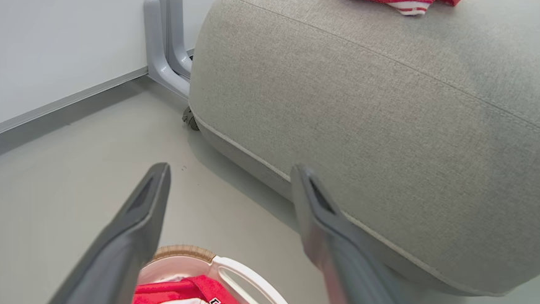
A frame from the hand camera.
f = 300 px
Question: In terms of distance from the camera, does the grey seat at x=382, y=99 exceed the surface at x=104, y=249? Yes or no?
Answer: Yes

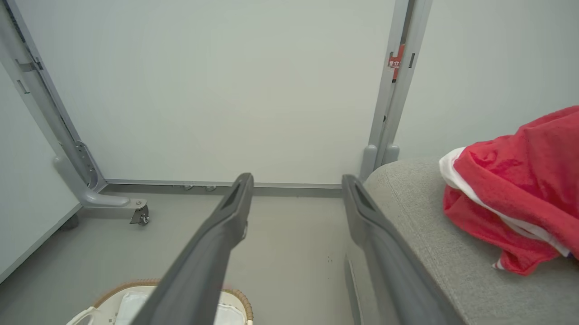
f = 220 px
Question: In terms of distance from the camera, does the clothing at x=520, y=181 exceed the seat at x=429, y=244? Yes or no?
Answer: No

